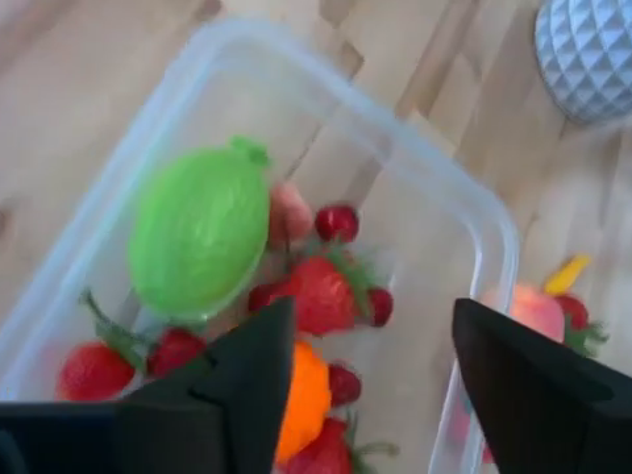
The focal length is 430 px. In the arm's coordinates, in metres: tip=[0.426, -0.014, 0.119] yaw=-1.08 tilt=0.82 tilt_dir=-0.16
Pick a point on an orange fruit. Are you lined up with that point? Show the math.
Orange fruit: pixel (304, 398)
Where the gripper would land if lowered vertically: (230, 338)
Offset right in the image ≈ 0.018 m
Offset up in the image ≈ -0.026 m
Image right, in the arm's axes = (cos(yaw), sin(yaw)) = (cos(-1.08), sin(-1.08)) = (0.471, -0.882)
Image up, in the arm's axes = (-sin(yaw), cos(yaw)) = (0.882, 0.471)
Move = offset right · image right + offset up · image up = 0.018 · (0.471, -0.882) + (-0.026) · (0.882, 0.471) = (-0.014, -0.028) m
New position = tip + move = (0.426, -0.014) + (-0.014, -0.028) = (0.412, -0.042) m
Length of the move = √((-0.014)² + (-0.028)²) = 0.031 m
Lined up (within 0.02 m)? 0.031 ≥ 0.02, so no
